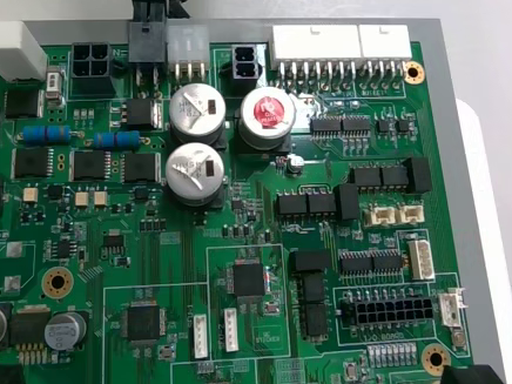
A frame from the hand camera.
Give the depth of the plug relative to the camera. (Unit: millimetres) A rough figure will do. About 152 millimetres
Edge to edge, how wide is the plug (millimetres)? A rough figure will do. About 12 millimetres
